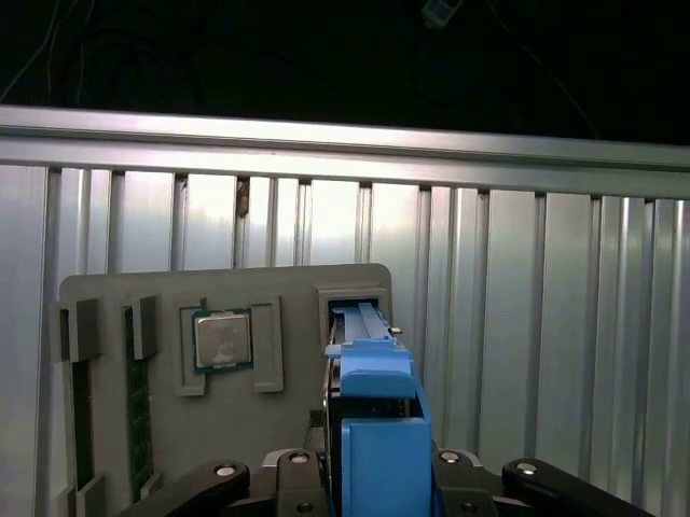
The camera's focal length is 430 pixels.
What depth does the camera see the disk seen at (383, 432) at? Reply in plain English.
=> The distance between the lens and the disk seen at (383, 432) is 108 millimetres.
Kindly provide the distance between the disk seen at (383, 432) and the surface at (445, 205). Reply in plain English.
=> Between the disk seen at (383, 432) and the surface at (445, 205), the distance is 203 millimetres.
How far does the camera sit from the chip seen at (223, 340)? Reply in plain English.
=> The photo places the chip seen at (223, 340) at a depth of 260 millimetres.
How far away does the surface at (445, 205) sit from the point where this was shot? Reply in plain English.
=> The camera depth at the surface at (445, 205) is 285 millimetres.
Camera-to-surface at (542, 380) range? Reply in plain English.
=> The estimated depth of the surface at (542, 380) from the camera is 289 millimetres.
how far is the chip seen at (223, 340) from the ribbed metal worktop seen at (539, 324) in real life
Reply in plain English.
=> As the crow flies, the ribbed metal worktop seen at (539, 324) to the chip seen at (223, 340) is 209 millimetres.
